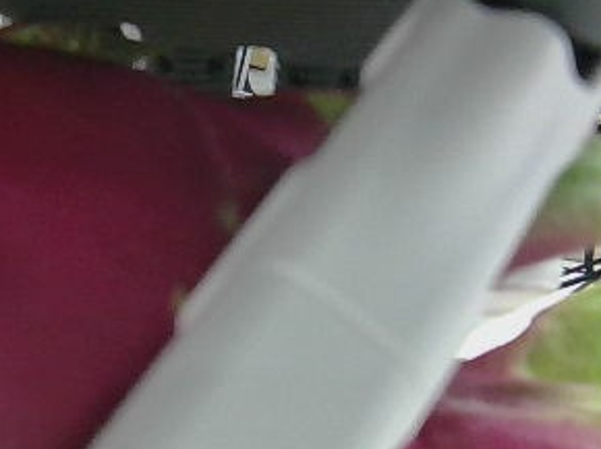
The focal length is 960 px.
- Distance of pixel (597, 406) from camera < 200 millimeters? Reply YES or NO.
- YES
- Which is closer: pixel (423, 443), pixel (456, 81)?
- It's pixel (456, 81).
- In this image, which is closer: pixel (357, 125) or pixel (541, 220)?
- Looks like pixel (357, 125).
